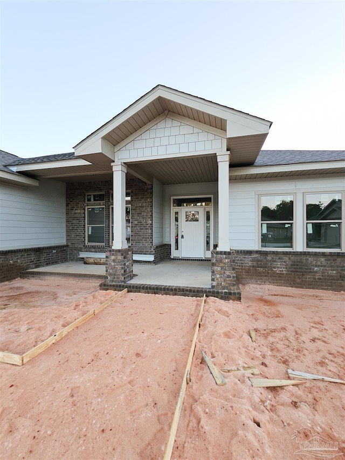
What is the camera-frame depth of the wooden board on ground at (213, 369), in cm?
207.0
